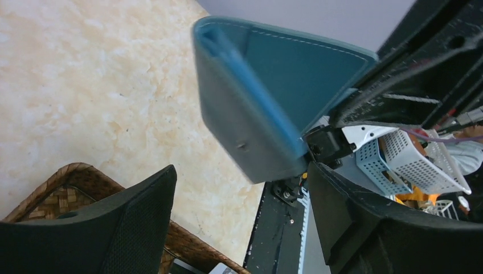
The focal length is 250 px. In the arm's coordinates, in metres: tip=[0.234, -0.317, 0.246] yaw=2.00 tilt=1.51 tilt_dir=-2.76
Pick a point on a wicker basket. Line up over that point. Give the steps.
Wicker basket: pixel (79, 185)
Going straight down, the gripper lands at: (129, 240)
Gap right in the picture ≈ -0.074 m
Gap up in the picture ≈ 0.044 m
Picture right, in the arm's axes = (cos(yaw), sin(yaw)) = (cos(2.00), sin(2.00)) = (-0.416, 0.909)
Picture up, in the arm's axes = (-sin(yaw), cos(yaw)) = (-0.909, -0.416)
Move = gap right · picture right + gap up · picture up = -0.074 · (-0.416, 0.909) + 0.044 · (-0.909, -0.416) = (-0.009, -0.086) m
Target = tip + move = (0.234, -0.317) + (-0.009, -0.086) = (0.225, -0.403) m
Distance to move = √((-0.009)² + (-0.086)²) = 0.086 m
Already lined up (within 0.02 m)? 0.086 ≥ 0.02, so no
